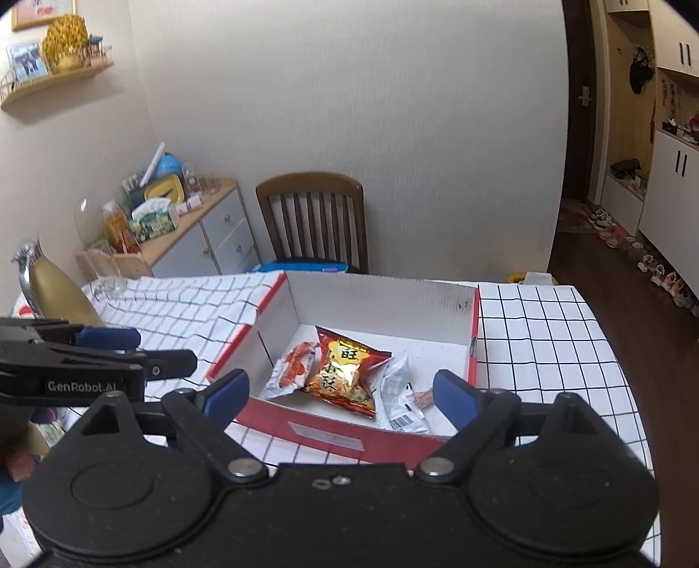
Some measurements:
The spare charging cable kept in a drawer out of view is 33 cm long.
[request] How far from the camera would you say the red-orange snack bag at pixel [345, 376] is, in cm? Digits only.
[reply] 37.5
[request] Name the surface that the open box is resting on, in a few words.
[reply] A table with a grid-patterned cloth
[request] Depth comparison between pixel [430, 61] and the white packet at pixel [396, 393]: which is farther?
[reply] pixel [430, 61]
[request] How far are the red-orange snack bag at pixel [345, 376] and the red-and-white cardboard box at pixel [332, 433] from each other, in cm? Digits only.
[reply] 8.6
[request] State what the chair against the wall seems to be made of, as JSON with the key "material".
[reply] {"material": "wood"}
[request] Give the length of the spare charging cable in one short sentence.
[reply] The spare charging cable is 33 cm long.
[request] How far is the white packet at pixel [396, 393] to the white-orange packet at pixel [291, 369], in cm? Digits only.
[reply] 13.5
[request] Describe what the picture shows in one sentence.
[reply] A black gripper faces an open box holding a few shiny packets on a table covered with a checked cloth, with a wooden chair and a light wall behind it.
